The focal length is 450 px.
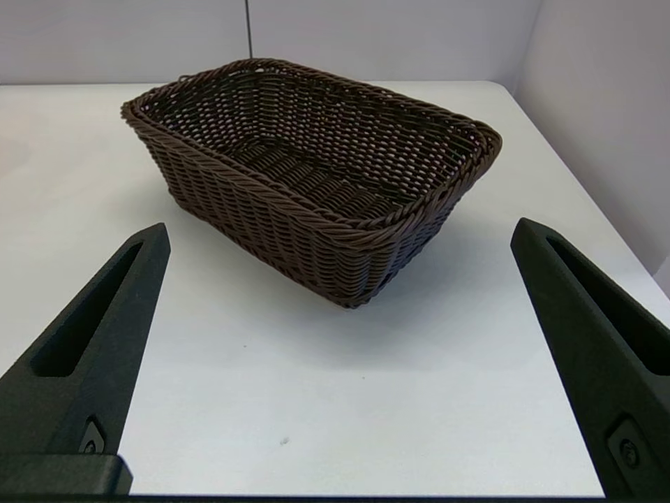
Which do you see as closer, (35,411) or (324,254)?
(35,411)

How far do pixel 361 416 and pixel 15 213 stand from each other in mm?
448

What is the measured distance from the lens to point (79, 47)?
692 millimetres

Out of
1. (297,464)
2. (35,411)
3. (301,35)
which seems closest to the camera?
(35,411)

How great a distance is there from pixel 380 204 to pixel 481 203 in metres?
0.12

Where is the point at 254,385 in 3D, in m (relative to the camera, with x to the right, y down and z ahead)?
(-0.062, 0.102, 0.337)

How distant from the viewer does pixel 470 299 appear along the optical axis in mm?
414

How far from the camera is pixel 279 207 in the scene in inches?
13.12

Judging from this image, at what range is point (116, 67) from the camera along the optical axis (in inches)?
28.36

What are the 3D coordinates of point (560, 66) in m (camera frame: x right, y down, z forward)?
(0.312, -0.259, 0.655)

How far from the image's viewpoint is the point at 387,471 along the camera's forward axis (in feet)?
0.97

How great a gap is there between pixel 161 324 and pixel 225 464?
0.14m

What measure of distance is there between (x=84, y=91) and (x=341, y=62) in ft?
1.44

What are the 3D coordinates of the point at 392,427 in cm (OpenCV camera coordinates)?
(4.0, 12.3, 31.8)

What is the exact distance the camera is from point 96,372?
7.7 cm

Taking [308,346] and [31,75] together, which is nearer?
[308,346]

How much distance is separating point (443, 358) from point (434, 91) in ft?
1.72

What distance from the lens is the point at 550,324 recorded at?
0.365 ft

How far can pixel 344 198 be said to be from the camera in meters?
0.51

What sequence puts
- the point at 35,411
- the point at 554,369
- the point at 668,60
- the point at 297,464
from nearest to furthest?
1. the point at 35,411
2. the point at 297,464
3. the point at 554,369
4. the point at 668,60

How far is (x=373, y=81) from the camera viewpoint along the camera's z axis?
76.9 cm

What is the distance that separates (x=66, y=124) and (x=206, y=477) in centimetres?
59.8

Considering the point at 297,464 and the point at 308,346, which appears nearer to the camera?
the point at 297,464
